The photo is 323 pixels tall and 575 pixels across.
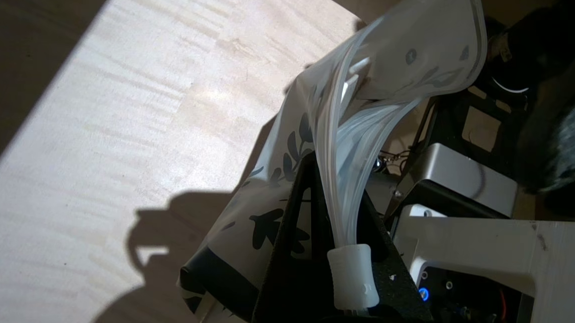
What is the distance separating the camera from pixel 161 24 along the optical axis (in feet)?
0.817

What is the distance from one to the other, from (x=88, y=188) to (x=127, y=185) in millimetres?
24

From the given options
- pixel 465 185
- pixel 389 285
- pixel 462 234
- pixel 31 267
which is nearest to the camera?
pixel 389 285

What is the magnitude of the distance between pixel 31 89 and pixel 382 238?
0.246 metres

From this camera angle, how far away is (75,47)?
0.754 feet

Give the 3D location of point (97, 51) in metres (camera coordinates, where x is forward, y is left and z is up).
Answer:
(0.233, 0.134, 0.078)

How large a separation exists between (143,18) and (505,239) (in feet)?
1.070

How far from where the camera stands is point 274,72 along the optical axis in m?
0.269

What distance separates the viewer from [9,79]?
216mm

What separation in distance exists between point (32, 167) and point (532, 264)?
0.343m

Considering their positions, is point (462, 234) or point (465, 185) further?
point (465, 185)

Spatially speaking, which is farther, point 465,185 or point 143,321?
point 465,185

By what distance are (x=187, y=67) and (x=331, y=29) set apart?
0.429ft

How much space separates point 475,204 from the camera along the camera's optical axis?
1.357 ft

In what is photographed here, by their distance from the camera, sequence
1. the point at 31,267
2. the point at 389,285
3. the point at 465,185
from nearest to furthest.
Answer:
the point at 389,285 → the point at 31,267 → the point at 465,185

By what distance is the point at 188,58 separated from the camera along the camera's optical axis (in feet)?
0.822

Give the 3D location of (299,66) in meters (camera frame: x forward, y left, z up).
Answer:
(0.276, -0.011, 0.081)

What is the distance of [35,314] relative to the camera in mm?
198

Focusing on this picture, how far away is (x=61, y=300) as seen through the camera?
20.3 centimetres

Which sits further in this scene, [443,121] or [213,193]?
[443,121]

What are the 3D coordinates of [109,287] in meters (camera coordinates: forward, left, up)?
(0.211, 0.117, -0.083)

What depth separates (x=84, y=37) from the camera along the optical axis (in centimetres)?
23.2

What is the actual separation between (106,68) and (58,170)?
0.254 ft
